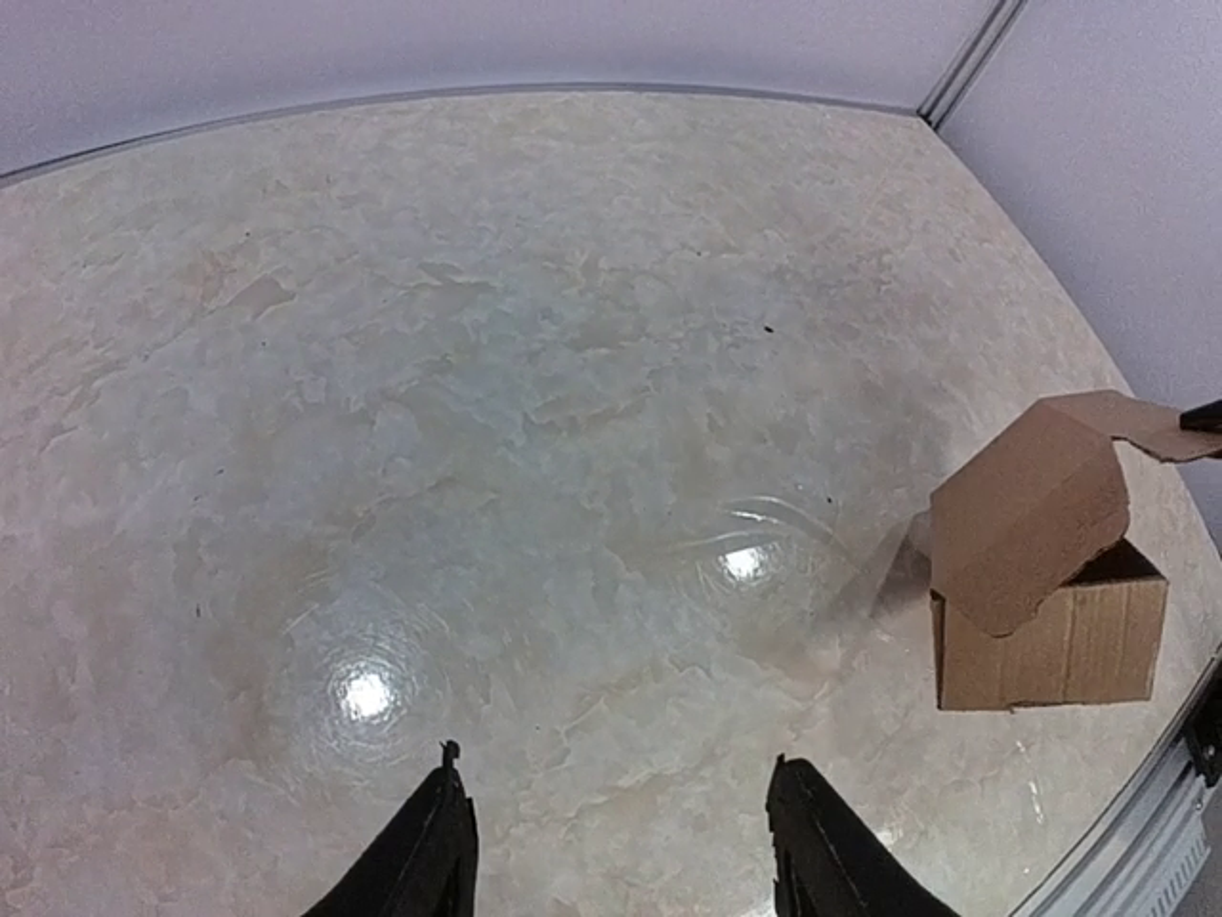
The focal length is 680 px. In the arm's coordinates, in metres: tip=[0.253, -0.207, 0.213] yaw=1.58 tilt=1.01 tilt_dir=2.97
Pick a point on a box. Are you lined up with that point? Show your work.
Box: at (1051, 606)
Where the gripper would land if it went straight down: (492, 805)
Error right in the picture ≈ 0.182 m
Error up in the picture ≈ 0.051 m
Picture right, in the arm's axes = (cos(yaw), sin(yaw)) = (cos(1.58), sin(1.58)) = (-0.009, 1.000)
Picture up, in the arm's axes = (-sin(yaw), cos(yaw)) = (-1.000, -0.009)
Move = error right × picture right + error up × picture up = 0.182 × (-0.009, 1.000) + 0.051 × (-1.000, -0.009) = (-0.053, 0.182) m
Target = tip + move = (0.253, -0.207) + (-0.053, 0.182) = (0.200, -0.025) m
Length of the move = √((-0.053)² + 0.182²) = 0.190 m
Lined up (within 0.02 m)? 0.190 ≥ 0.02, so no
